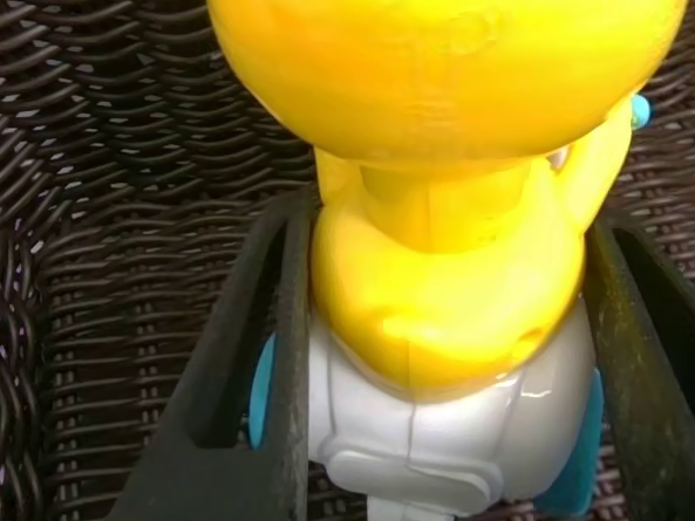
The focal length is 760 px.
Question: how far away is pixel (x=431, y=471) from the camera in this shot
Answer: About 5.8 inches.

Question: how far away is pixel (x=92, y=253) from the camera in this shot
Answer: About 8.4 inches.

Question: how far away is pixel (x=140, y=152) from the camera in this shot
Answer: About 8.1 inches.

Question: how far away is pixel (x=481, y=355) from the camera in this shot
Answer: About 5.2 inches.

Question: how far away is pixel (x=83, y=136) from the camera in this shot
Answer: About 7.7 inches.

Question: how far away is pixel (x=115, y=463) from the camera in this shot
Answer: About 7.5 inches.

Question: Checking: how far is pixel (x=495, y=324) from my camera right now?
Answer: About 5.1 inches.

